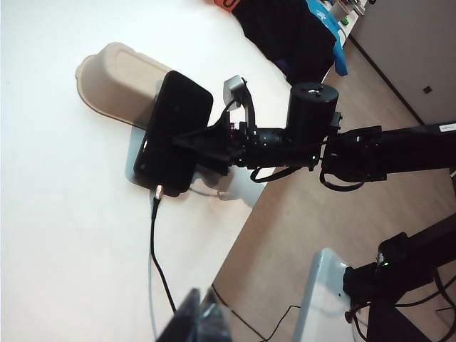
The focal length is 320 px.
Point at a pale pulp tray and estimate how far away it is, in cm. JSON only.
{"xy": [115, 81], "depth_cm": 41.9}
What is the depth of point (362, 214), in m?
2.486
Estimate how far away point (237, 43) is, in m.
0.796
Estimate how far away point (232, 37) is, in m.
0.795
